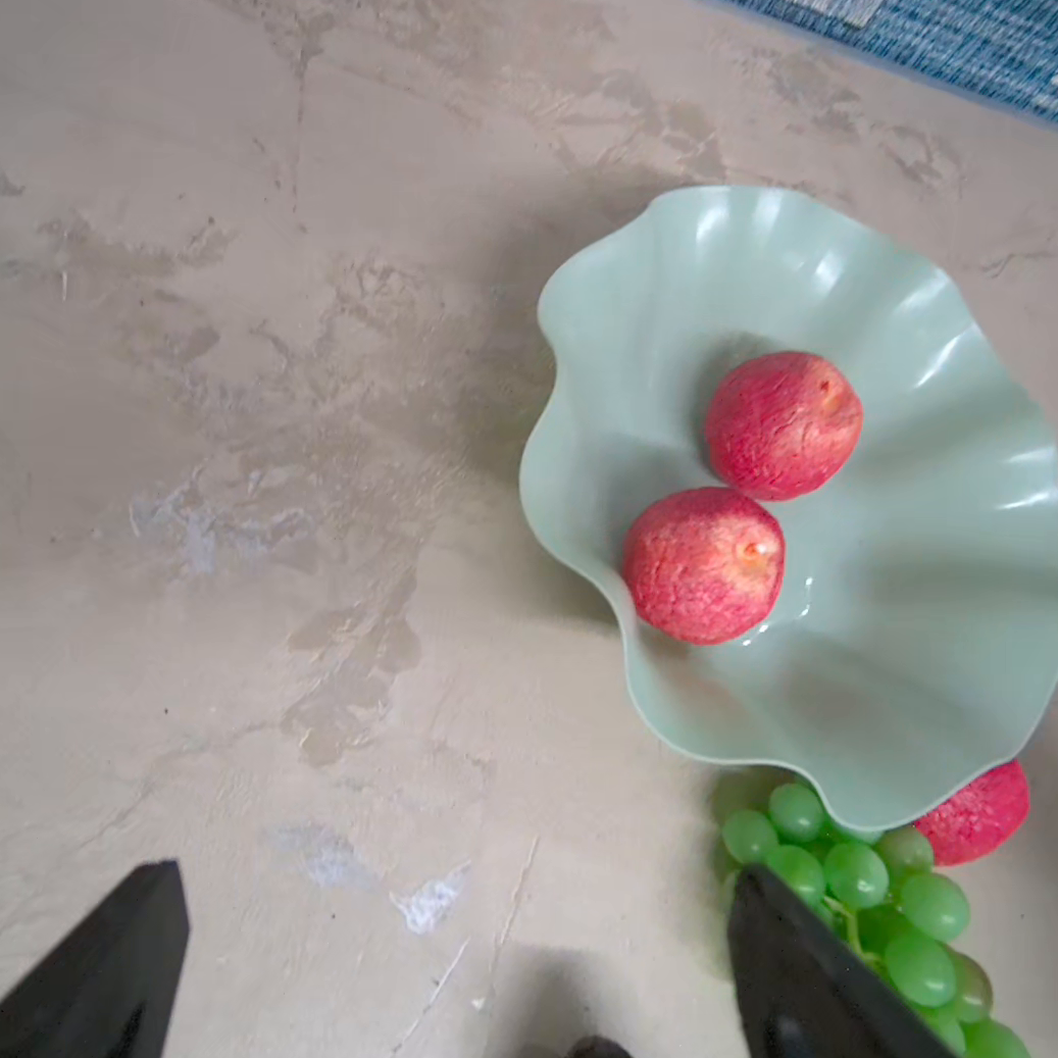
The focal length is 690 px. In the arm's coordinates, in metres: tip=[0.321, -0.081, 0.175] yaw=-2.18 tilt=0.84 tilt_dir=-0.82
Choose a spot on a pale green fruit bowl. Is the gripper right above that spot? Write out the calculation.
Pale green fruit bowl: at (888, 686)
Where the gripper would land: (342, 837)
Error right in the picture ~ 0.209 m
Error up in the picture ~ 0.050 m
Picture right, in the arm's axes = (cos(yaw), sin(yaw)) = (cos(-2.18), sin(-2.18)) = (-0.572, -0.820)
Picture up, in the arm's axes = (-sin(yaw), cos(yaw)) = (0.820, -0.572)
Move = error right * picture right + error up * picture up = 0.209 * (-0.572, -0.820) + 0.050 * (0.820, -0.572) = (-0.079, -0.200) m
Target = tip + move = (0.321, -0.081) + (-0.079, -0.200) = (0.242, -0.281) m
Distance to move = sqrt((-0.079)**2 + (-0.200)**2) = 0.215 m
Lined up (within 0.02 m)? 0.215 >= 0.02, so no
